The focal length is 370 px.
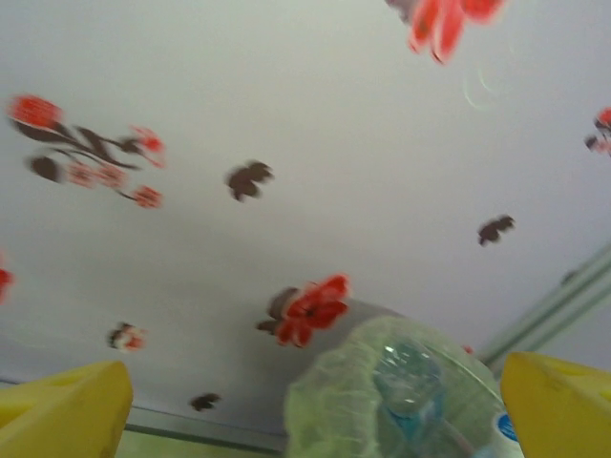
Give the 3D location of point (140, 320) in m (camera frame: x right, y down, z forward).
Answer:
(-0.176, 0.095, 0.389)

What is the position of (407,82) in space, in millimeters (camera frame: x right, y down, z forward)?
(80, -119, 300)

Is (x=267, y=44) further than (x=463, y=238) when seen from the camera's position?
No

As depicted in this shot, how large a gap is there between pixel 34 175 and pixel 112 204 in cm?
5.9

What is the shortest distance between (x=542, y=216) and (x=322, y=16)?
0.31m

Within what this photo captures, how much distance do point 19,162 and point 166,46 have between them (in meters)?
0.15

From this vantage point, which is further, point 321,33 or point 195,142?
point 195,142

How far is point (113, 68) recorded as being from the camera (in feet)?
0.86

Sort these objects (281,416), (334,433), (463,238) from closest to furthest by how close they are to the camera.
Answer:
(334,433) < (463,238) < (281,416)

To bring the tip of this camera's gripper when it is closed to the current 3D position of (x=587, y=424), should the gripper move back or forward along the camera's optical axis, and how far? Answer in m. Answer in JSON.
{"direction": "back", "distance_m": 0.028}

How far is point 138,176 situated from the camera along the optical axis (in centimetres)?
30.7

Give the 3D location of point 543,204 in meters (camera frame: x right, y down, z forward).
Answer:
(0.251, -0.027, 0.392)

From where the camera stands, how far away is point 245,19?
26.0cm

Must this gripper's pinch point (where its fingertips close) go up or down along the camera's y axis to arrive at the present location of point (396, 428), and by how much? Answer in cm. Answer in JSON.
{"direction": "down", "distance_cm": 12.7}

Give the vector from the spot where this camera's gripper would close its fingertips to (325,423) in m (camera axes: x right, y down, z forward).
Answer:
(0.009, 0.089, 0.147)

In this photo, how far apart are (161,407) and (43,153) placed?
340 millimetres

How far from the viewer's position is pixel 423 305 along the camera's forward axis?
0.45 m

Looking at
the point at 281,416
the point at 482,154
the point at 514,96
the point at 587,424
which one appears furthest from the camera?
the point at 281,416

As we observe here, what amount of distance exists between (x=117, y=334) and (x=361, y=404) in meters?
0.28

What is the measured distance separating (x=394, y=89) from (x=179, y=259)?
24.7cm

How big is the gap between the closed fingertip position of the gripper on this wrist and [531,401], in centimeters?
4.9

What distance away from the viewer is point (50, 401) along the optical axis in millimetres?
70

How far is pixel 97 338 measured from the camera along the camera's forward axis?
393 millimetres

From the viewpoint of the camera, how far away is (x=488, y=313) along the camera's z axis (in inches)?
18.72

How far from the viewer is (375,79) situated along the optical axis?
11.62 inches

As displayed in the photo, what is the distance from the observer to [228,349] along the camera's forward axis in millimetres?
436
